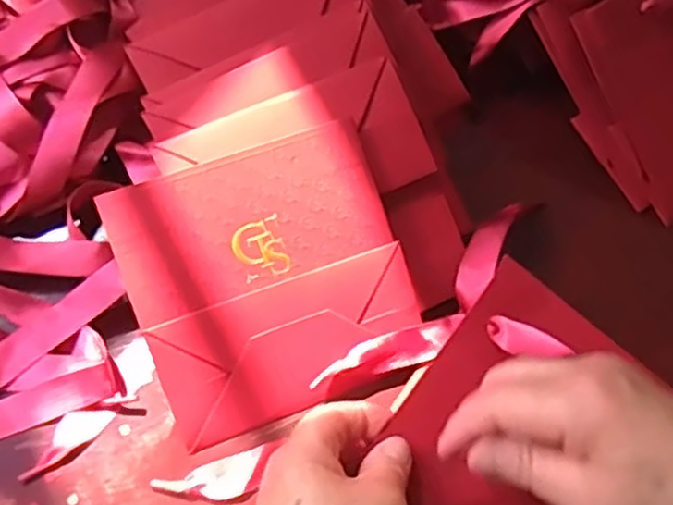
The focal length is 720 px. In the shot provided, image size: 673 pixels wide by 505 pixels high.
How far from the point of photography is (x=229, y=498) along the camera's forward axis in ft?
1.19

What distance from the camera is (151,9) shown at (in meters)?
0.47

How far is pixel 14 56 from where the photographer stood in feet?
1.37

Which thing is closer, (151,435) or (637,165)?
(151,435)

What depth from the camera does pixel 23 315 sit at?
0.40m

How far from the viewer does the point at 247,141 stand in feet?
1.24

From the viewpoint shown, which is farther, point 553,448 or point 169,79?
point 169,79

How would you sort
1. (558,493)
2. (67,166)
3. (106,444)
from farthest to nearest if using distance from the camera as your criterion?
(67,166) > (106,444) > (558,493)

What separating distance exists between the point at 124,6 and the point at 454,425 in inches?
13.34

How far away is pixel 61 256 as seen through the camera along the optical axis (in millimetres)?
396

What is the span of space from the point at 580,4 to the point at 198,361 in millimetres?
292

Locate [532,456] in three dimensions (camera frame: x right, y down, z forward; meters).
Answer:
(0.081, 0.084, 0.296)

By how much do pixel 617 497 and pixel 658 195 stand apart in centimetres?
23.1

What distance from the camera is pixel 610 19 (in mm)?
419

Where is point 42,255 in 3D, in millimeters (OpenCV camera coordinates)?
(-163, 2, 394)

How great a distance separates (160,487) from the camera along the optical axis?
1.188 feet

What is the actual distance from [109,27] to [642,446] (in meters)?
0.38

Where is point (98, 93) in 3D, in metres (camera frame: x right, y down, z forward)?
(-0.140, -0.093, 0.418)

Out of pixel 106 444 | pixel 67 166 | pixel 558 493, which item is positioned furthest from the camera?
pixel 67 166

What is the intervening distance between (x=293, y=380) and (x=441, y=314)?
0.09 m

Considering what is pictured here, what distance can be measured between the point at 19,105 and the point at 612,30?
0.34 m

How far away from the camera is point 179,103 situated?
390mm

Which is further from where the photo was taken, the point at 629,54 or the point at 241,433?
the point at 629,54
